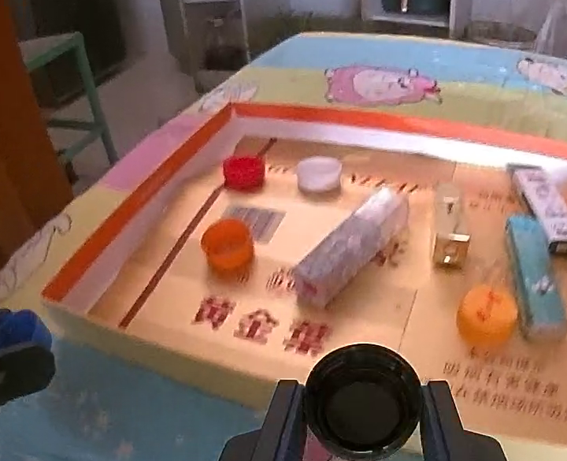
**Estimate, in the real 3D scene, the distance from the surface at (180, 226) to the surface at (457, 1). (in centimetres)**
Best guess: 154.7 centimetres.

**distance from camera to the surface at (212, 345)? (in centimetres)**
Roughly 24.1 centimetres.

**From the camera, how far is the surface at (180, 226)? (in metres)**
I'd say 0.315 metres.

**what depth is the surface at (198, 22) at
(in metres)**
Its depth is about 1.998 metres.

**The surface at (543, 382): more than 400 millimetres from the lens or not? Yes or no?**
no

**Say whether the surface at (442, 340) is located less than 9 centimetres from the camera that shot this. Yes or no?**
no

